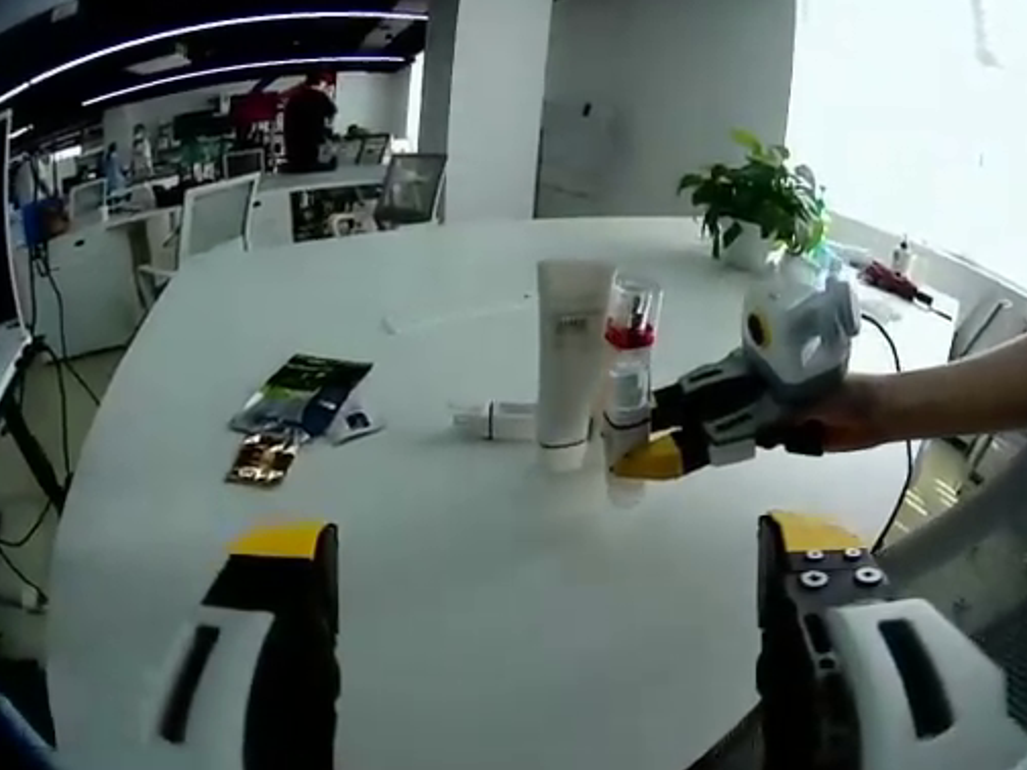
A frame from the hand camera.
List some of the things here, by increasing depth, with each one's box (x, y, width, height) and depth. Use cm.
1. white small tube: [601, 407, 51, 64]; 27.7 cm
2. white squeeze tube: [536, 261, 79, 212]; 29.4 cm
3. brown foil packet: [226, 430, 78, 59]; 31.5 cm
4. clear spray bottle: [601, 277, 61, 192]; 32.6 cm
5. green potted plant: [677, 130, 150, 141]; 93.3 cm
6. gray mesh chair: [137, 173, 122, 137]; 128.2 cm
7. gray mesh chair: [371, 153, 77, 77]; 212.4 cm
8. black computer monitor: [224, 149, 41, 30]; 308.1 cm

